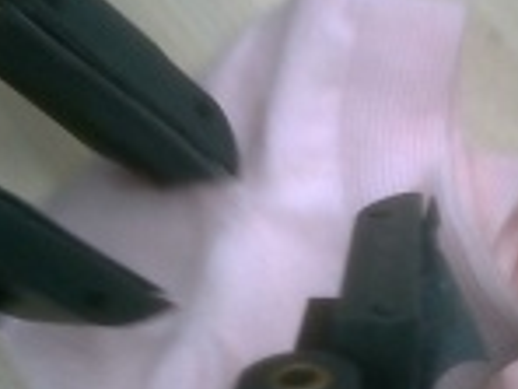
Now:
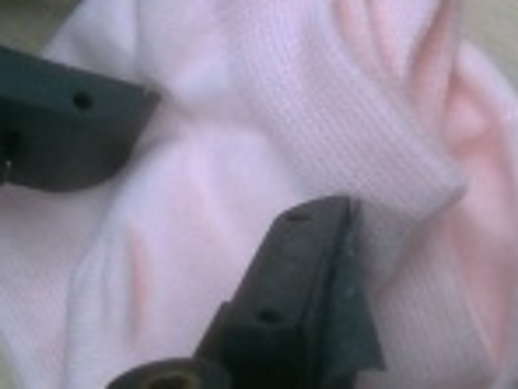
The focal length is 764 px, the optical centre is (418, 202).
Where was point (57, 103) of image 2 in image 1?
moved
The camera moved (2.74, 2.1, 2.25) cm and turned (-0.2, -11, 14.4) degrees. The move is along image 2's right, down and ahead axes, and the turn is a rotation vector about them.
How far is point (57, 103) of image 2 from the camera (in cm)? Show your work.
Match in image 1: it moved, so can't triangulate
Depth ~ 11.0 cm
